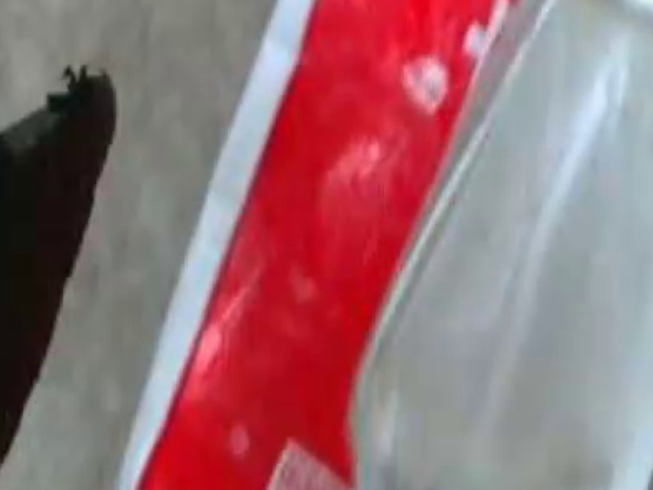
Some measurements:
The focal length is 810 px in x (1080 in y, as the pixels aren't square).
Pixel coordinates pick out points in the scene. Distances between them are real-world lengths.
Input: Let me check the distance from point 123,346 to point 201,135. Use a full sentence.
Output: The real-world distance between point 123,346 and point 201,135 is approximately 1.6 inches.
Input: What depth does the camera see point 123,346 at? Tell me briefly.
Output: Looking through the camera, point 123,346 is about 7.5 inches away.
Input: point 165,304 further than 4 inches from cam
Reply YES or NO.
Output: YES
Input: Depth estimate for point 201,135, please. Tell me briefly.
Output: Point 201,135 sits 7.3 inches from the camera.
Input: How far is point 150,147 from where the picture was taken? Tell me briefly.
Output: In camera coordinates, point 150,147 has a depth of 7.5 inches.
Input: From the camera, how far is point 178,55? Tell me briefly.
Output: Point 178,55 has a depth from the camera of 7.4 inches.
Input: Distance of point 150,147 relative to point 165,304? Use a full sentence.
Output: The actual distance between point 165,304 and point 150,147 is close to 1.1 inches.
